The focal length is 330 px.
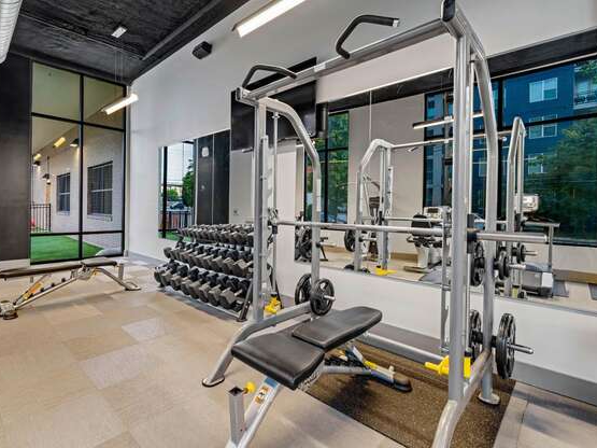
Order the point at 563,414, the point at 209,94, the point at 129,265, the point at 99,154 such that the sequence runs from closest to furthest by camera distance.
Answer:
the point at 563,414, the point at 209,94, the point at 129,265, the point at 99,154

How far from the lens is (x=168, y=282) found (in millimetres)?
3986

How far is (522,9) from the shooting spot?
7.21 feet

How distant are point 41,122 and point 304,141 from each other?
248 inches

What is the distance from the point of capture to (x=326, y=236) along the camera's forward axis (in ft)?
11.3

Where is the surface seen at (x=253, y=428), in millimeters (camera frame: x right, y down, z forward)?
(-186, 828, 1345)

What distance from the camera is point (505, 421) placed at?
1.78 metres

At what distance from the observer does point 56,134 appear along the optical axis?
7.59 metres

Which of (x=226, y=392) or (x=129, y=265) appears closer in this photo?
(x=226, y=392)

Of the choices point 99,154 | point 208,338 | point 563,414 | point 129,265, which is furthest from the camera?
point 99,154

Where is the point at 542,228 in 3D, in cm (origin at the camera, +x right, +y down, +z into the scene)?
(179, 4, 254)

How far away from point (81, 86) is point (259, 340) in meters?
7.09

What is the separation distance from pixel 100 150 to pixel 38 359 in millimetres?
6200

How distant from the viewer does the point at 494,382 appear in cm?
218

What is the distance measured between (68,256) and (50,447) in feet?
21.9

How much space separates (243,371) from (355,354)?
2.47ft

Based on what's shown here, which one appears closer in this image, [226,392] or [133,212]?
[226,392]

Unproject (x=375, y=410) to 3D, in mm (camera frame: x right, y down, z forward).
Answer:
(417, 1015, 1833)

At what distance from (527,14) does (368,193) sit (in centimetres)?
172

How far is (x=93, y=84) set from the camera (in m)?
6.62

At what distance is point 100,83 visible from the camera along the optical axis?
22.2 ft

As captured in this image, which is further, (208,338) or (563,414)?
(208,338)

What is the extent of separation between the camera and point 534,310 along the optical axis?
216cm
